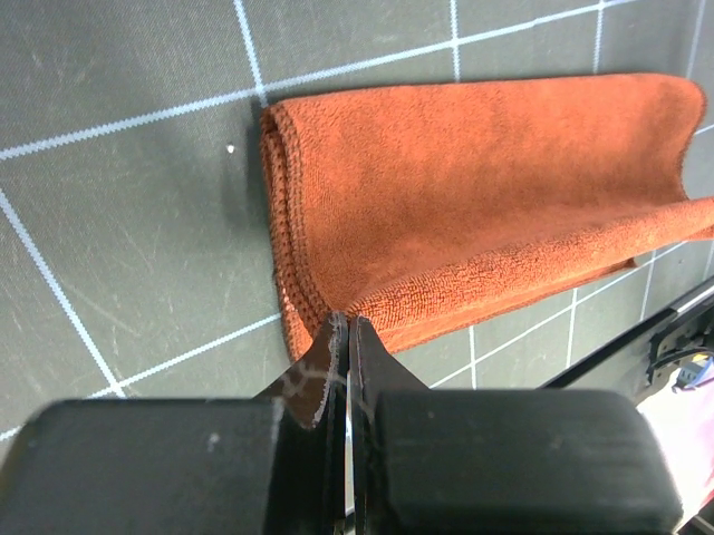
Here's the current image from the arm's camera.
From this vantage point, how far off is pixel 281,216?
19.2 cm
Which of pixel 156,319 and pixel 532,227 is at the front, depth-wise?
pixel 156,319
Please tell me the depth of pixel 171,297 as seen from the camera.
20.0 cm
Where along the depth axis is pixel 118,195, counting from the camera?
17.4 cm
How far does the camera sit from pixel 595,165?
28.1 cm
